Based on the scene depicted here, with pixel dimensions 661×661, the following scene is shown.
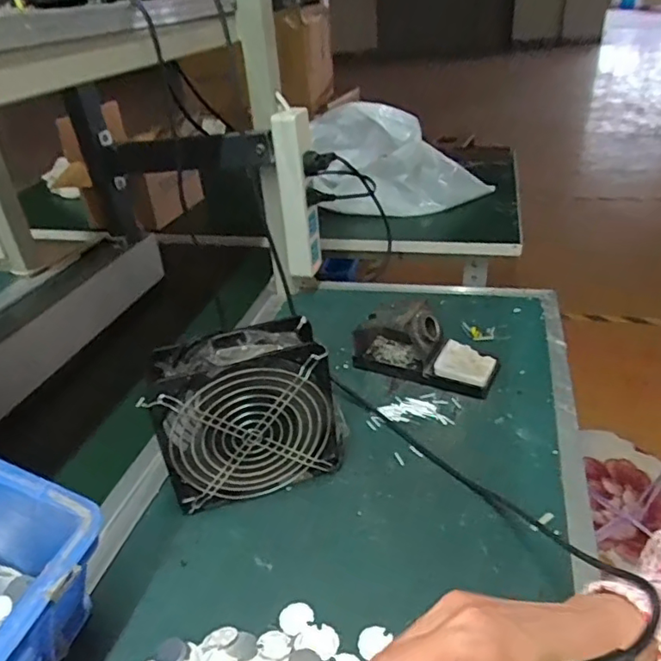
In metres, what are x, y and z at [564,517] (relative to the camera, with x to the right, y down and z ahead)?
(0.197, 0.158, 0.464)

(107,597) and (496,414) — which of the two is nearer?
(107,597)

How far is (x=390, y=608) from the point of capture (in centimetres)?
41.7

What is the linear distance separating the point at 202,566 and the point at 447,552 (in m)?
0.202

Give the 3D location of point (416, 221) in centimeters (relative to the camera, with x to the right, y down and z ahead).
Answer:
(16.5, -21.0, 106.4)

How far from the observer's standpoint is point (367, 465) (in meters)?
0.533

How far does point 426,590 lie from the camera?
428mm

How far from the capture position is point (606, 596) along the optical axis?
0.288 metres

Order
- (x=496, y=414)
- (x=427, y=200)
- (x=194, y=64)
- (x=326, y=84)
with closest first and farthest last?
(x=496, y=414) < (x=194, y=64) < (x=427, y=200) < (x=326, y=84)

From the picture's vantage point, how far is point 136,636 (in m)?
0.409

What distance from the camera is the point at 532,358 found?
65.0cm

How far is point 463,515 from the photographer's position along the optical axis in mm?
472

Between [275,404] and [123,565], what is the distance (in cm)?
18.6

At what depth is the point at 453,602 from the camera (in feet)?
0.869

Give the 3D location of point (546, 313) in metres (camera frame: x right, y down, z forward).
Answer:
(0.284, -0.022, 0.723)

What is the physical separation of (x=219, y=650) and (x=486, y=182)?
99.8cm

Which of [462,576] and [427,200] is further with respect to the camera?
[427,200]

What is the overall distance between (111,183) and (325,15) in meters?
1.915

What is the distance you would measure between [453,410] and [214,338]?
269 mm

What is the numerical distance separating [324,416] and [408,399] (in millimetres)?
146

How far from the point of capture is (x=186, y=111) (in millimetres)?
801

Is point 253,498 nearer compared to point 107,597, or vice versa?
point 107,597

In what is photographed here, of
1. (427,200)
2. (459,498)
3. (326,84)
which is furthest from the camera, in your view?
(326,84)
